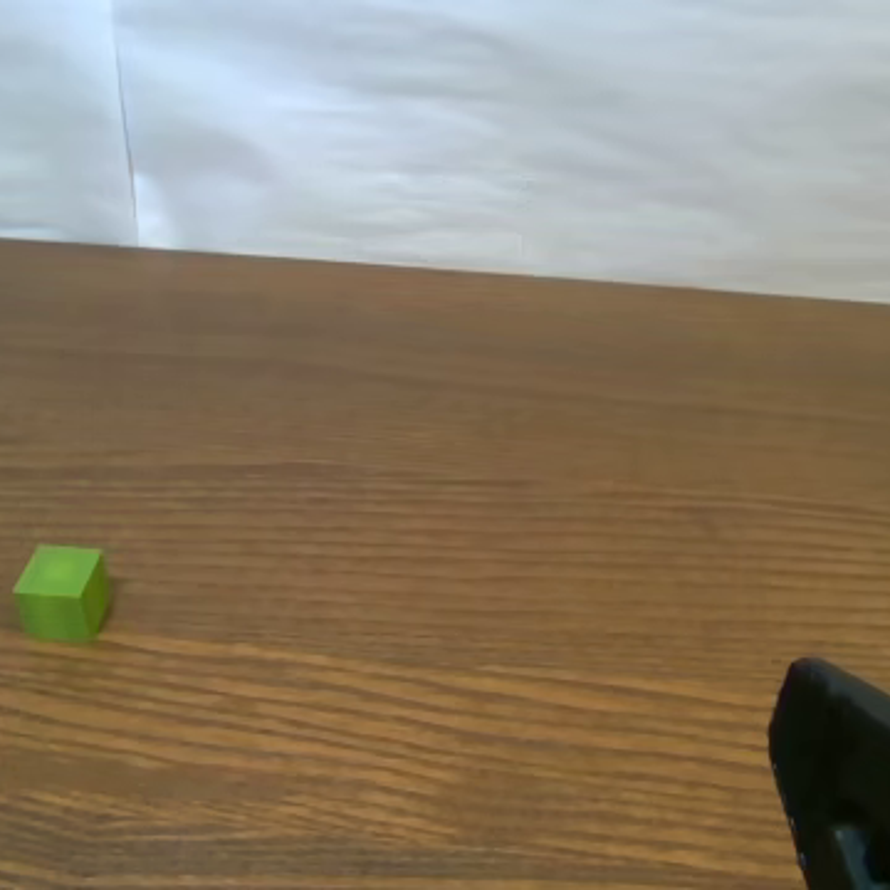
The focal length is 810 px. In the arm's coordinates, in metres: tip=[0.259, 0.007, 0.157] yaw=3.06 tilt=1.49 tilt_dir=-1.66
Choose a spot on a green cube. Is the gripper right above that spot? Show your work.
Green cube: at (63, 594)
Where the gripper would land: below the picture
Error right in the picture: about -0.116 m
Error up in the picture: about 0.162 m
Picture right, in the arm's axes = (cos(yaw), sin(yaw)) = (cos(3.06), sin(3.06)) = (-0.997, 0.082)
Picture up, in the arm's axes = (-sin(yaw), cos(yaw)) = (-0.082, -0.997)
Move = error right * picture right + error up * picture up = -0.116 * (-0.997, 0.082) + 0.162 * (-0.082, -0.997) = (0.102, -0.171) m
New position = tip + move = (0.259, 0.007) + (0.102, -0.171) = (0.361, -0.164) m
Length of the move = sqrt(0.102^2 + (-0.171)^2) = 0.199 m
Lined up (within 0.02 m)? 0.199 >= 0.02, so no
